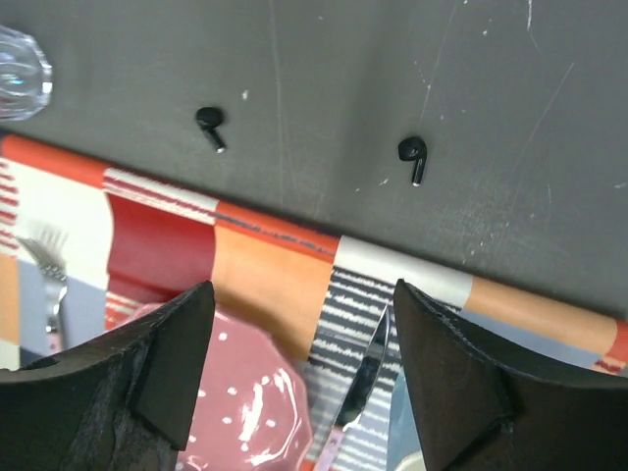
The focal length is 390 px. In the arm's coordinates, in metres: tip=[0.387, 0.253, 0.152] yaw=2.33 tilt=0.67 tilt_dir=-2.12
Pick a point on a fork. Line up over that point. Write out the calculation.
Fork: pixel (44, 249)
Going straight down, the gripper lands at: (343, 225)
Gap right in the picture ~ -0.260 m
Gap up in the picture ~ -0.034 m
Picture right, in the arm's axes = (cos(yaw), sin(yaw)) = (cos(2.33), sin(2.33)) = (-0.688, 0.725)
Picture up, in the arm's axes = (-sin(yaw), cos(yaw)) = (-0.725, -0.688)
Move = gap right * picture right + gap up * picture up = -0.260 * (-0.688, 0.725) + (-0.034) * (-0.725, -0.688) = (0.204, -0.165) m
Goal = tip + move = (0.387, 0.253) + (0.204, -0.165) = (0.591, 0.088) m
Length of the move = sqrt(0.204**2 + (-0.165)**2) = 0.262 m
Lined up already (within 0.02 m)? 0.262 >= 0.02, so no
